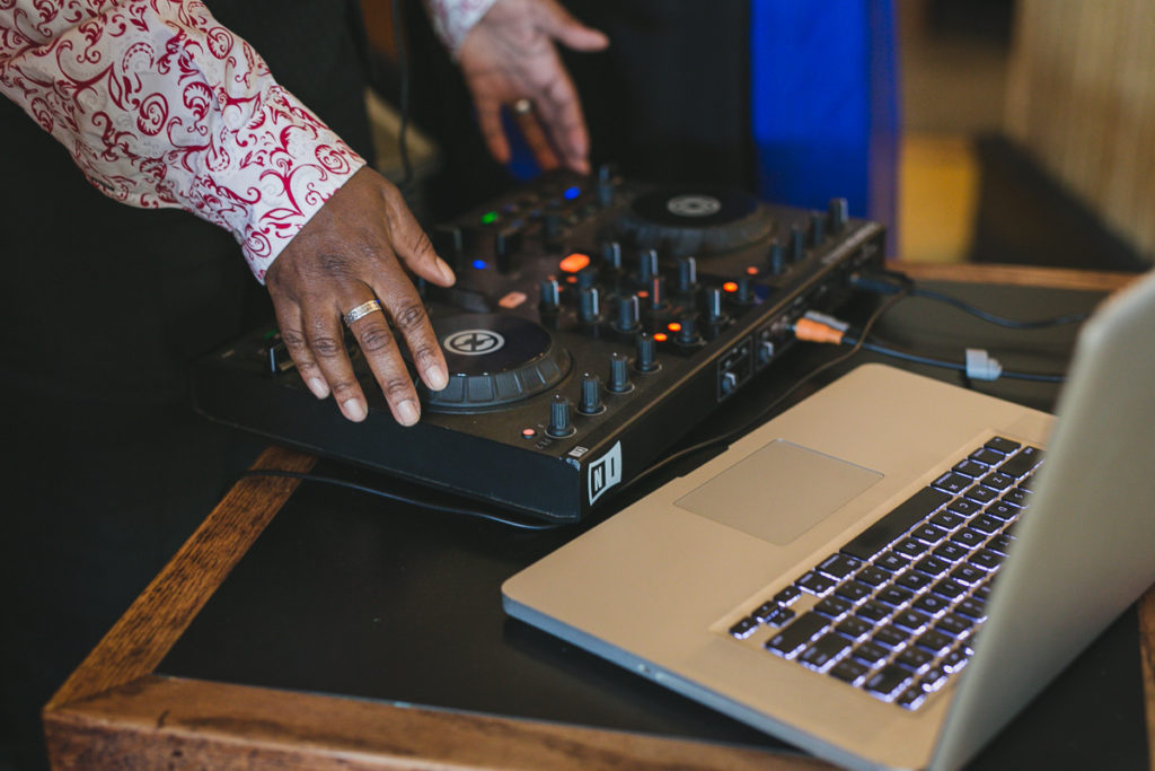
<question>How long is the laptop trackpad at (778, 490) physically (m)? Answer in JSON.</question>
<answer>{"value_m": 0.116}</answer>
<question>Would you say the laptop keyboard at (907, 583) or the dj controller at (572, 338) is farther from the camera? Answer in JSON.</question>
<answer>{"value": "dj controller"}</answer>
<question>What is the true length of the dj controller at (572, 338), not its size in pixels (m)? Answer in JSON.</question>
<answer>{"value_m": 0.427}</answer>
